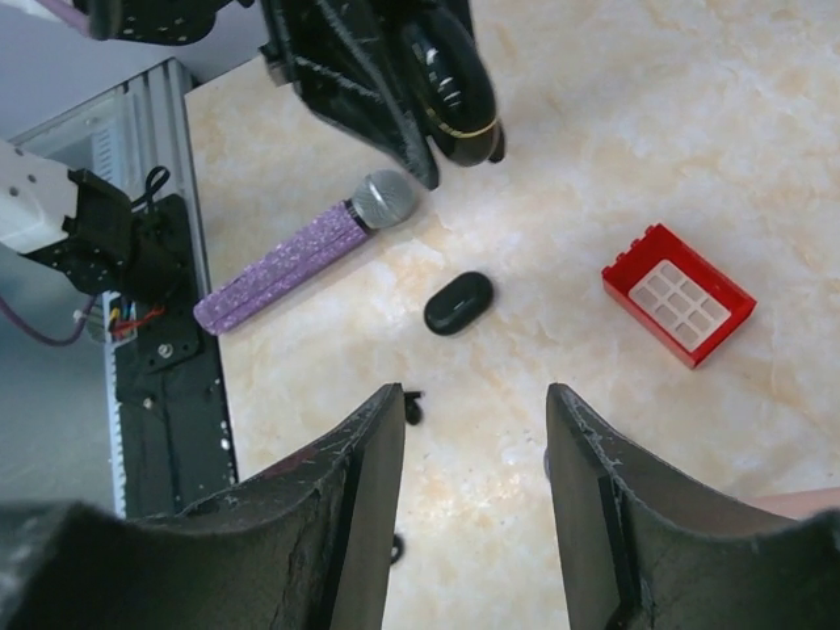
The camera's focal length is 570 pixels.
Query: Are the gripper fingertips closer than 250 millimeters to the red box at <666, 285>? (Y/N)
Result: N
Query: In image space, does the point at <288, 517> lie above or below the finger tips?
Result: below
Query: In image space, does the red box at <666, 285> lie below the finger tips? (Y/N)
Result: N
